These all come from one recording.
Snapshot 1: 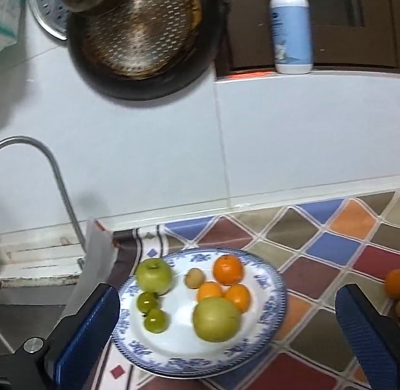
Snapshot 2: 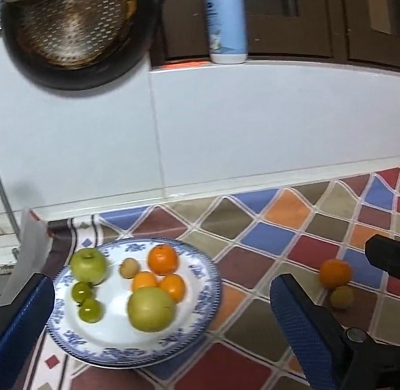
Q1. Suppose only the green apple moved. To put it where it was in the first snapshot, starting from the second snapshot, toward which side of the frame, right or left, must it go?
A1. right

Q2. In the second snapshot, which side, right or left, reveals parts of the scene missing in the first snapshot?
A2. right

